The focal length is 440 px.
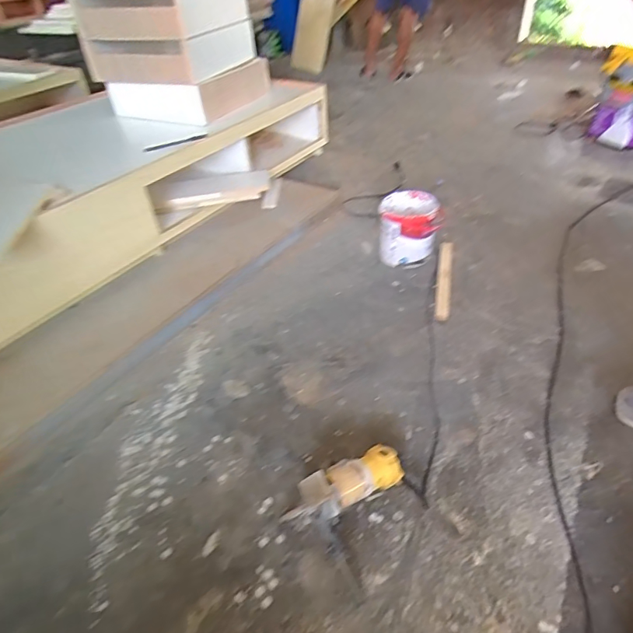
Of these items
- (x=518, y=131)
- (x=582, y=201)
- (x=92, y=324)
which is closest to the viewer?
(x=92, y=324)

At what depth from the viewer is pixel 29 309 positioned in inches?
45.71

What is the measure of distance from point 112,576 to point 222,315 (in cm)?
70.6

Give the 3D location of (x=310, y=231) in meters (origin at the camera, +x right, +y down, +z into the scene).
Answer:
(-0.021, -0.306, 1.572)

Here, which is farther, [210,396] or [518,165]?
[518,165]

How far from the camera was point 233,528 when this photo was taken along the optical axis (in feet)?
2.753

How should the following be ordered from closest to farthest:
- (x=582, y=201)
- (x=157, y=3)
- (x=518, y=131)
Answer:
1. (x=157, y=3)
2. (x=582, y=201)
3. (x=518, y=131)

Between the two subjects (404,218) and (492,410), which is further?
(404,218)

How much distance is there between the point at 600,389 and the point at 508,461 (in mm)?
315

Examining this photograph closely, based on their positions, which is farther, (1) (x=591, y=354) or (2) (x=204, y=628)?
(1) (x=591, y=354)

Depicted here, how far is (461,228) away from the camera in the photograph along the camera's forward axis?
61.56 inches

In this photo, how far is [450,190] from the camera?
69.79 inches

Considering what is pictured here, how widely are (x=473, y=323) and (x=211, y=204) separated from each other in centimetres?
94.5

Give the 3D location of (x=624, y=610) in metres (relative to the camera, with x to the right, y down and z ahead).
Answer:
(0.499, 0.477, 0.710)

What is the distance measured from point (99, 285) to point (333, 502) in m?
0.953

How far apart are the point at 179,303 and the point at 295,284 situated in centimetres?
37.1

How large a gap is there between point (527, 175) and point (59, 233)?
1.716m

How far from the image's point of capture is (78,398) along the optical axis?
1091 millimetres

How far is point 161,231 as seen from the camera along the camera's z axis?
142.0 cm

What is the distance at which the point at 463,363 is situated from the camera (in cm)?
110.6

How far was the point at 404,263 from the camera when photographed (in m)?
1.411

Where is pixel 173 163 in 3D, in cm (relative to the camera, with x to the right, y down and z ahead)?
(-45.1, -48.0, 137.6)

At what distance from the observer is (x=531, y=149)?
1988mm
